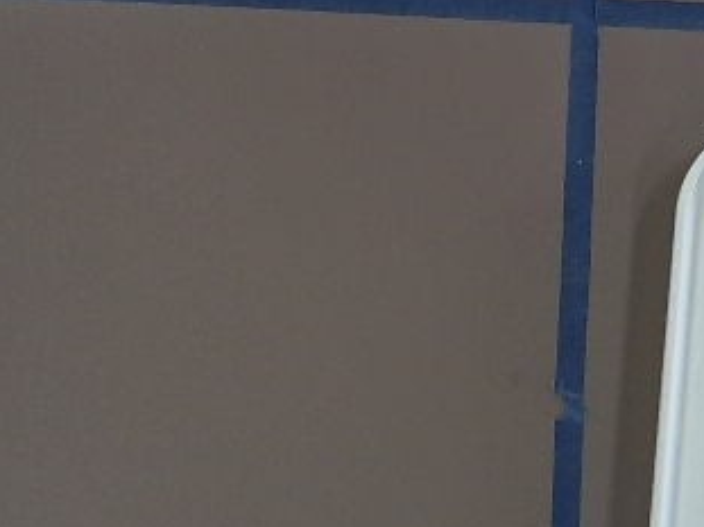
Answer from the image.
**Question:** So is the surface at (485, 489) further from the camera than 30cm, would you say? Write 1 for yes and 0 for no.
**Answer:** 1

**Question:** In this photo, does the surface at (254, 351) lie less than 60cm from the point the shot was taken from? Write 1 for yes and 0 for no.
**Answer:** 1

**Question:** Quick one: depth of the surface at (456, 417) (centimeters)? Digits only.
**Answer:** 36.0

